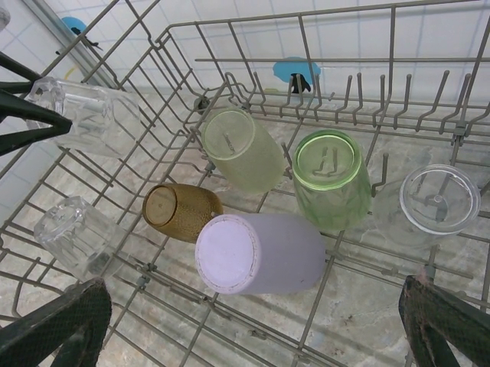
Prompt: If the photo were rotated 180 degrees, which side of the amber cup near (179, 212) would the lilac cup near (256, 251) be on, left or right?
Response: left

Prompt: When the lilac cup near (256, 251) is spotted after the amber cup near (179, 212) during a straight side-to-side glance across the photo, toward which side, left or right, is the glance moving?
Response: right

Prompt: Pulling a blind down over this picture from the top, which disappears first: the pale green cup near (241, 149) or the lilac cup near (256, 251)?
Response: the pale green cup

